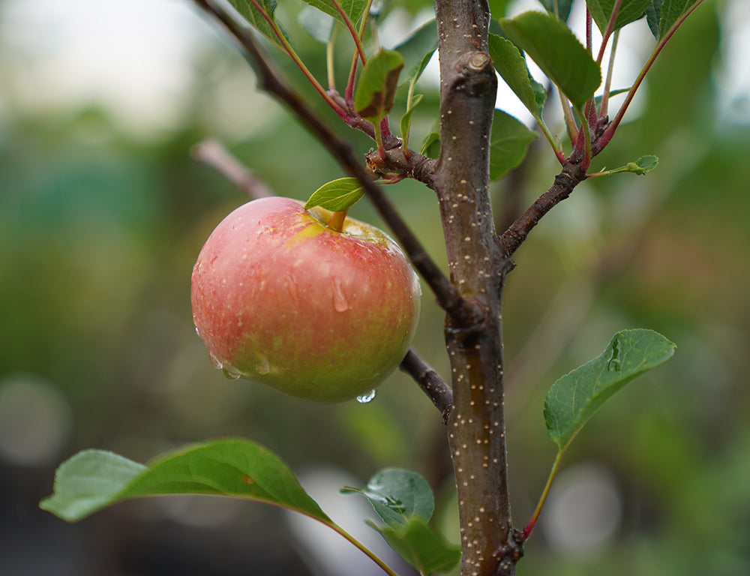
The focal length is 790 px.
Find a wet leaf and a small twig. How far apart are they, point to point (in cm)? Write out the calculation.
Wet leaf: pixel (178, 478), depth ~ 22.1 cm
Small twig: pixel (541, 208), depth ~ 23.8 cm
Offset in the image plane ~ 13.0 cm
Depth offset = 23.8 - 22.1 = 1.7 cm
Distance = sqrt(offset in the image plane**2 + depth offset**2) = sqrt(13.0**2 + 1.7**2) = 13.1 cm
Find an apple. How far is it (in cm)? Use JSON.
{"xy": [304, 301], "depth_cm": 25.2}
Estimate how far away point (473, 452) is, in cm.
23.4
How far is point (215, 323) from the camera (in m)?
0.26
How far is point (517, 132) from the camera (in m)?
0.29
